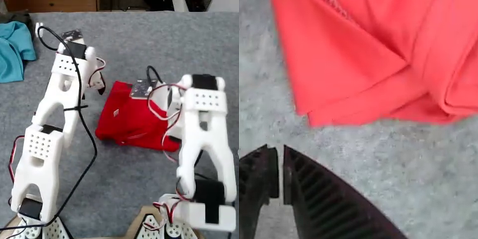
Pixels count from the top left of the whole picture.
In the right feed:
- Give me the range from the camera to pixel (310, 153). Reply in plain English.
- Its depth is about 0.214 m.
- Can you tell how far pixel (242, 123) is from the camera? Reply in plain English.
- Maybe 0.200 m.
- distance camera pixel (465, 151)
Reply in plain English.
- 0.218 m from the camera.
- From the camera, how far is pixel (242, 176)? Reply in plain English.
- 0.111 m, roughly.
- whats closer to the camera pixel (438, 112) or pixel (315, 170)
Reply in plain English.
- Closer: pixel (315, 170)
